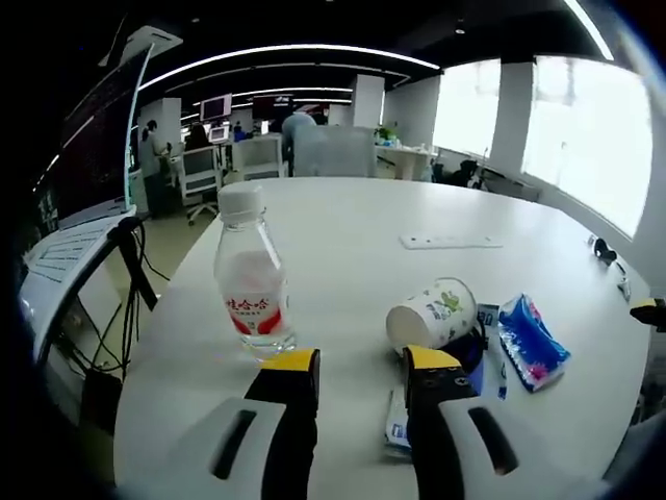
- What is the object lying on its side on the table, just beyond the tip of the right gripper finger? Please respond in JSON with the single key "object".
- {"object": "paper cup"}
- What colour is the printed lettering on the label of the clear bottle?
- Red
- Range to the spot at pixel (210, 279)? Measure in cm.
- 29.8 cm
- The white strip at pixel (450, 241) is how far from the camera? Measure in cm.
- 47.4 cm
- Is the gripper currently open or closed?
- The gripper is open.
- Are the camera and the white table at pixel (343, 219) less than 100 cm apart? Answer yes or no.
- yes
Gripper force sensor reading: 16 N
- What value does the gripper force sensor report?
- 16 N
